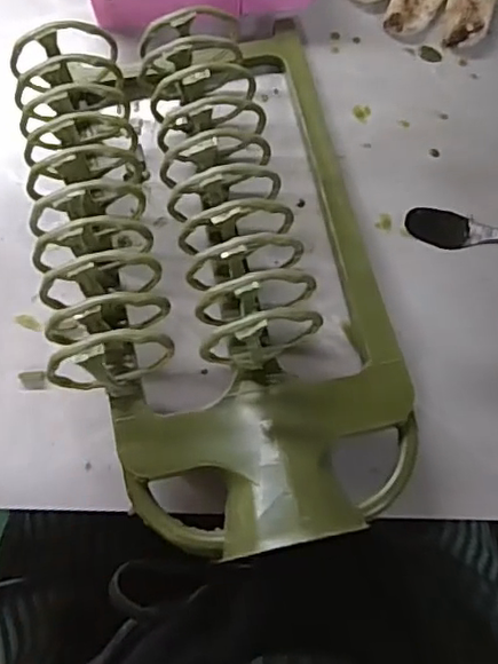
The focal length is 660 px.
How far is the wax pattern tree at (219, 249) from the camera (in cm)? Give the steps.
Opposite edges: (86, 21), (257, 556)
Real span ≈ 34.1 cm
Apparent span = sqrt((257 - 86)^2 + (556 - 21)^2) = 562 px
Depth = focal length * real span / apparent span = 660 * 34.1 / 562 = 40.0 cm
